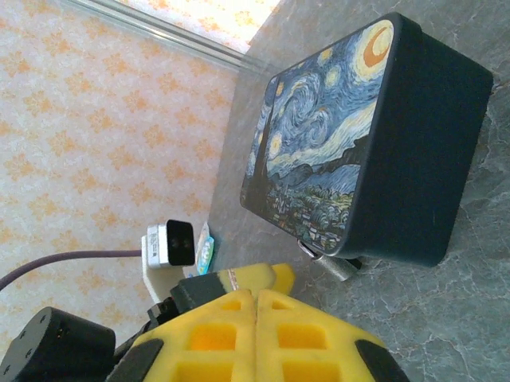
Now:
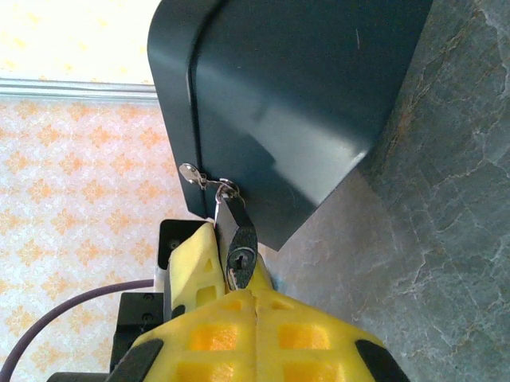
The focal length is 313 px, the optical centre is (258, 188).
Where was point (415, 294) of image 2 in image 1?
[372, 276]
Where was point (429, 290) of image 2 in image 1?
[385, 276]
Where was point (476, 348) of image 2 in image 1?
[410, 316]
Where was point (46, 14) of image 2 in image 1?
out of view
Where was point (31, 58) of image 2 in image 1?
out of view
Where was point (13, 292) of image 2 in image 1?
out of view
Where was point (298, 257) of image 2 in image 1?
[255, 224]
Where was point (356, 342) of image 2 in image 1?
on the gripper
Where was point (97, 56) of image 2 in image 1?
out of view
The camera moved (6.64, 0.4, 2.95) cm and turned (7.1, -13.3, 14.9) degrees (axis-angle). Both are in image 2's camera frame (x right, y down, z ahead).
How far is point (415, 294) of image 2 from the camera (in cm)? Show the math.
Match in image 1: (372, 276)
Lens distortion: small
Without the rotation = (372, 276) rotated by (-7.1, 13.3, -14.9) degrees = (499, 285)
Disparity in x = 499 - 415 = 84 px
Pixels from centre = 499 - 258 = 241 px
Depth = (focal length · move right - pixels from centre · move ahead) / disparity = (313 · 6.64 - 241 · 2.95) / 84 = (2078.32 - 710.95) / 84 = 1367.37 / 84 = 16.3 cm
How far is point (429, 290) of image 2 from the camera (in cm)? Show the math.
Match in image 1: (385, 276)
Lens distortion: small
Without the rotation = (385, 276) rotated by (-7.1, 13.3, -14.9) degrees = (516, 282)
Disparity in x = 516 - 429 = 87 px
Pixels from centre = 516 - 258 = 258 px
Depth = (focal length · move right - pixels from centre · move ahead) / disparity = (313 · 6.64 - 258 · 2.95) / 87 = (2078.32 - 761.1) / 87 = 1317.22 / 87 = 15.1 cm
